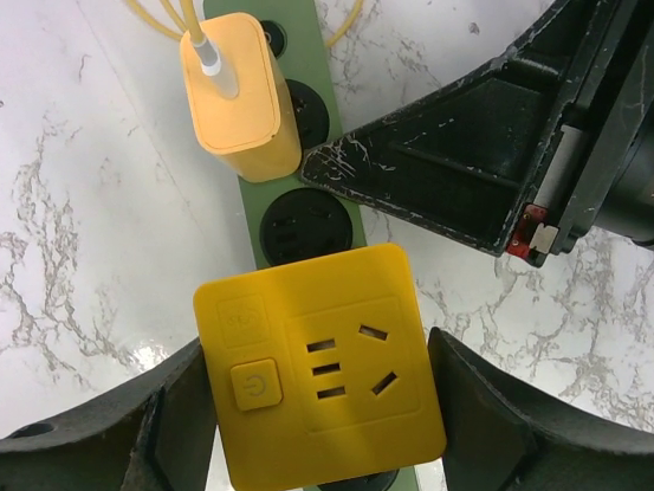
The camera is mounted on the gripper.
The real-world width of the yellow cube plug at pixel (318, 363) is close to 2.2 inches.
The estimated depth of the yellow cube plug at pixel (318, 363) from the camera is 4.7 inches.
The estimated depth of the pale yellow charger plug at pixel (247, 129) from the camera is 5.3 inches.
